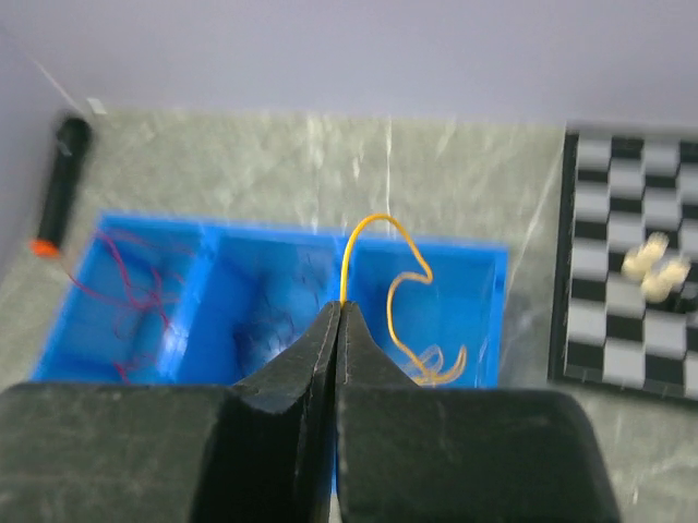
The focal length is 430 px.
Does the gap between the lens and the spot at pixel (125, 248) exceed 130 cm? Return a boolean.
false

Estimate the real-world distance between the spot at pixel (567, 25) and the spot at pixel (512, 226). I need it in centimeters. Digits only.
21.9

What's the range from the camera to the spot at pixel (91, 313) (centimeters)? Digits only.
48.3

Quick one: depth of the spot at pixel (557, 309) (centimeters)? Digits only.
45.3

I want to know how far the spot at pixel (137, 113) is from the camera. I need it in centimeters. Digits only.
72.4

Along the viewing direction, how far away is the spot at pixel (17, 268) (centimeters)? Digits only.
64.0

